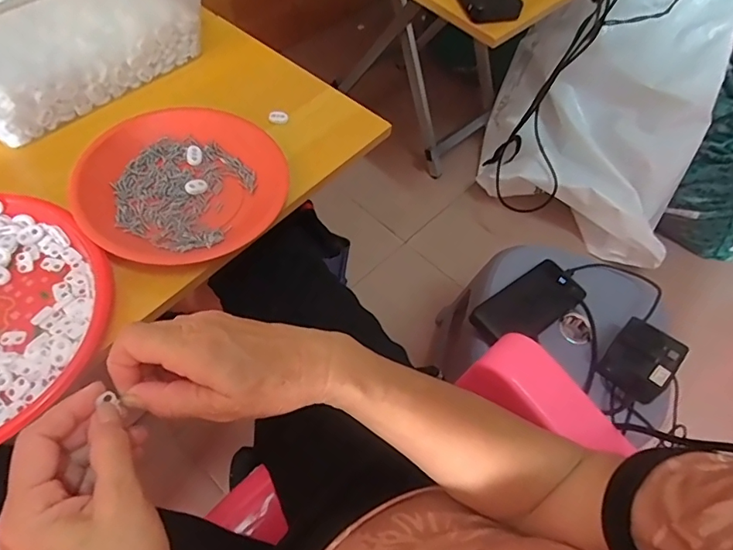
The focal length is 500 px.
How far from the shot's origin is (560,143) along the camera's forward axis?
1.07m

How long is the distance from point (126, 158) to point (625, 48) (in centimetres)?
88.4

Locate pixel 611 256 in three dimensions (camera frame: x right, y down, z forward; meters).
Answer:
(0.511, -0.038, 1.079)

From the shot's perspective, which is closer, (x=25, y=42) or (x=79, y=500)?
(x=79, y=500)

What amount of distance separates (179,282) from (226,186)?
11.2 centimetres

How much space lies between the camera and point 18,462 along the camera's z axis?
0.24 meters

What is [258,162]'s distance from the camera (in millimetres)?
507

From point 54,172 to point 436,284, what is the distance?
0.73 m

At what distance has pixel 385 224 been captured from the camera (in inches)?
43.82

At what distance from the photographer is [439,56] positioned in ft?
4.64

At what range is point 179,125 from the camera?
0.51 metres

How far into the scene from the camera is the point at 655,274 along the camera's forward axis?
1.07 m

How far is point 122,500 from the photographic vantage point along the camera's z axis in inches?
9.83

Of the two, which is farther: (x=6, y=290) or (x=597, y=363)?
(x=597, y=363)

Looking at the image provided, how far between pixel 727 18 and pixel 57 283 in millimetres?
1047

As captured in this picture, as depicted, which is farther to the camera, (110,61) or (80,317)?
(110,61)

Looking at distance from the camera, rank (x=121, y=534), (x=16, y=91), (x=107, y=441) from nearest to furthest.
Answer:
(x=121, y=534)
(x=107, y=441)
(x=16, y=91)

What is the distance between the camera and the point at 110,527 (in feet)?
0.79

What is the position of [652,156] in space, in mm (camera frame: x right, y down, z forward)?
(547, -227, 993)

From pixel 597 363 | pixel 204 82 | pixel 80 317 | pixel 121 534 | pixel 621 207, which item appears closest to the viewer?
pixel 121 534

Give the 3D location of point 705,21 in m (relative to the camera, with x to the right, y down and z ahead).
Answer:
(0.571, -0.429, 0.878)

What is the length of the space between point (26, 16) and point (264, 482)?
1.919 feet

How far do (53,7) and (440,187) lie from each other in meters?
0.80
